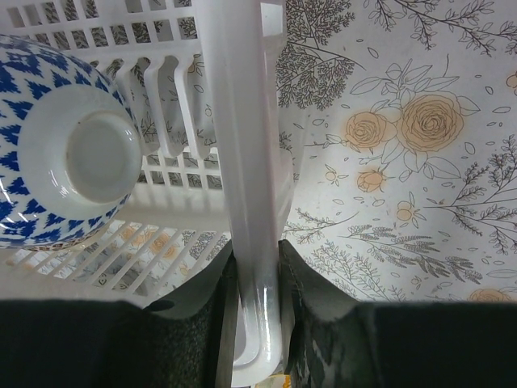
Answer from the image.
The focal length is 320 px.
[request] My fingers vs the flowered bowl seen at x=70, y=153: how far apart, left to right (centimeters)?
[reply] 9.1 left
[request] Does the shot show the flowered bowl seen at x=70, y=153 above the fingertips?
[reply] yes
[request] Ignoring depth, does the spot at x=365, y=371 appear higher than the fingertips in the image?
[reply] no
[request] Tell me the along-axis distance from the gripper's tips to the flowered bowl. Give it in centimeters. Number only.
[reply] 3.1
